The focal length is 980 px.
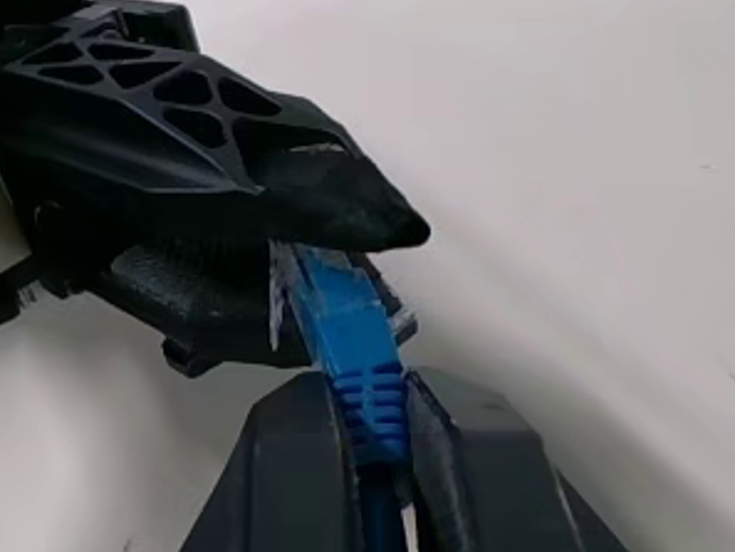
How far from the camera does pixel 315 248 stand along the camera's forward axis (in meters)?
0.113

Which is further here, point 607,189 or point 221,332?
point 607,189

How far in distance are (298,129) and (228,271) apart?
29 millimetres

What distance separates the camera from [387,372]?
0.310ft

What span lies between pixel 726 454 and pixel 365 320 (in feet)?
0.323

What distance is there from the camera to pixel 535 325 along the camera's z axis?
20.9cm

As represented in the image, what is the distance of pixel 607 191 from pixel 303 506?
17.0 centimetres

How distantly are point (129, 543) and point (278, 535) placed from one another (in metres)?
0.170

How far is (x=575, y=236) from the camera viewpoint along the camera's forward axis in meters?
0.220

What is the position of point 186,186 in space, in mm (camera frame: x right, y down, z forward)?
(-22, -11, 120)

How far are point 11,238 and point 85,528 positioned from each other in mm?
100

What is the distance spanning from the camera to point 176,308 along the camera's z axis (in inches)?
5.62

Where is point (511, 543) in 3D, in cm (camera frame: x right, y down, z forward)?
(1.0, 1.8, 6.7)

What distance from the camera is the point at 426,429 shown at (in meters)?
0.083

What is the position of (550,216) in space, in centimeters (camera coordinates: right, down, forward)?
(4.1, -1.3, 22.7)

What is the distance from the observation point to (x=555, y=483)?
0.241 feet

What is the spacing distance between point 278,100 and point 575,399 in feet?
0.312

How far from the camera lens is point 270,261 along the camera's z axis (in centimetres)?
12.4

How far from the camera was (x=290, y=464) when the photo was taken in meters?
0.072
